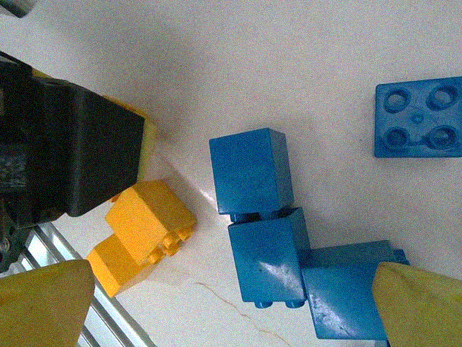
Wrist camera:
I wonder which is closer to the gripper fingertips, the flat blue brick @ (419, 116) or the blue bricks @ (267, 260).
the blue bricks
